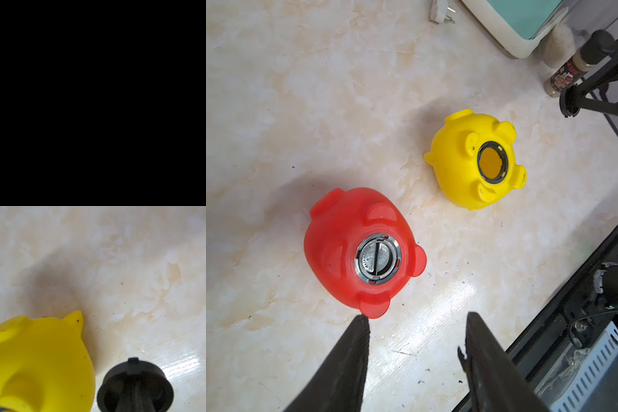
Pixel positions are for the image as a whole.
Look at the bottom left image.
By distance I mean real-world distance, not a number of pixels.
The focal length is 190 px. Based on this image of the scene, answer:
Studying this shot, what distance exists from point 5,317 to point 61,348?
0.14 meters

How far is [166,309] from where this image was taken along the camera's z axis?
203 millimetres

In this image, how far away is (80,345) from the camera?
7.72 inches

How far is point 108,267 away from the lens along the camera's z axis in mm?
216

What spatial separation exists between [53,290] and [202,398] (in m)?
0.21

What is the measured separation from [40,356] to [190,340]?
149mm

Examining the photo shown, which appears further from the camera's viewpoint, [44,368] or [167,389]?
[44,368]

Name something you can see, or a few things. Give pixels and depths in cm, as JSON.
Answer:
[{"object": "small black round plug", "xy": [134, 367], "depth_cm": 9.3}]

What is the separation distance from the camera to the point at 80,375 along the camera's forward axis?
7.07 inches

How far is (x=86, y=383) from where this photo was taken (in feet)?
0.60

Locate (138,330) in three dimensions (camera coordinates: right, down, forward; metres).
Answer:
(0.042, 0.022, 0.219)

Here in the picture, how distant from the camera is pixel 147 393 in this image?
8.7 centimetres

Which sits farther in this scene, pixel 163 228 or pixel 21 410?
pixel 163 228

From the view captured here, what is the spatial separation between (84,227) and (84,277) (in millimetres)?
53

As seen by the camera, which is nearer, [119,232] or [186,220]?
[186,220]

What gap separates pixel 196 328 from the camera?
0.20 m

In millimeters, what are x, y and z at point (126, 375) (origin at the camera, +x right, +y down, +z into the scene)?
(12, 29, 93)

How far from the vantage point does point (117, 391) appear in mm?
101
